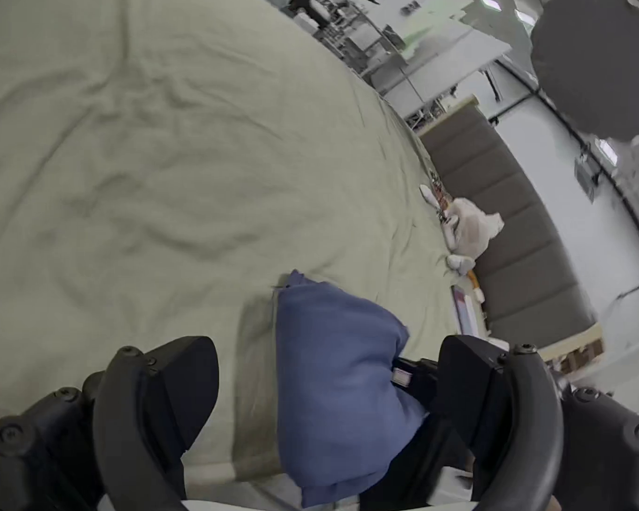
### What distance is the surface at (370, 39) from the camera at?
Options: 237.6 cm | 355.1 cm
355.1 cm

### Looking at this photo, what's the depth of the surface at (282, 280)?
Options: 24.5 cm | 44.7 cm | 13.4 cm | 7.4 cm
24.5 cm

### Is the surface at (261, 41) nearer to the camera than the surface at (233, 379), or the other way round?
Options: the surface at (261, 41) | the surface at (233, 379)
the surface at (233, 379)

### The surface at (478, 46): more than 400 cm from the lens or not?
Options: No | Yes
No

